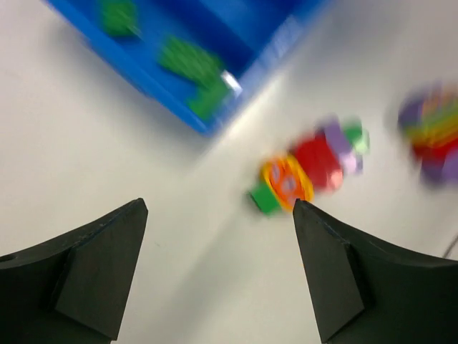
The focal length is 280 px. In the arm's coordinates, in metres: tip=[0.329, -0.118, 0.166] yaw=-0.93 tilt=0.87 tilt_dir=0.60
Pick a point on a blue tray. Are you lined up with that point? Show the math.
Blue tray: at (250, 34)
Going straight down, the gripper lands at: (218, 188)
Offset right in the image ~ 0.036 m
Offset up in the image ~ 0.169 m
Image right, in the arm's axes = (cos(yaw), sin(yaw)) = (cos(-0.93), sin(-0.93)) = (0.598, -0.802)
Image up, in the arm's axes = (-sin(yaw), cos(yaw)) = (0.802, 0.598)
Move = offset right * image right + offset up * image up = 0.036 * (0.598, -0.802) + 0.169 * (0.802, 0.598) = (0.157, 0.072) m
New position = tip + move = (0.329, -0.118) + (0.157, 0.072) = (0.486, -0.046) m
Distance to move = sqrt(0.157**2 + 0.072**2) = 0.173 m
Lined up (within 0.02 m)? 0.173 >= 0.02, so no
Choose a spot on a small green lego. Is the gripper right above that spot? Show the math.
Small green lego: at (119, 16)
Going straight down, the gripper lands at: (218, 188)
Offset right in the image ~ -0.098 m
Offset up in the image ~ 0.177 m
Image right, in the arm's axes = (cos(yaw), sin(yaw)) = (cos(-0.93), sin(-0.93)) = (0.598, -0.802)
Image up, in the arm's axes = (-sin(yaw), cos(yaw)) = (0.802, 0.598)
Move = offset right * image right + offset up * image up = -0.098 * (0.598, -0.802) + 0.177 * (0.802, 0.598) = (0.083, 0.184) m
New position = tip + move = (0.329, -0.118) + (0.083, 0.184) = (0.412, 0.066) m
Distance to move = sqrt(0.083**2 + 0.184**2) = 0.202 m
Lined up (within 0.02 m)? 0.202 >= 0.02, so no
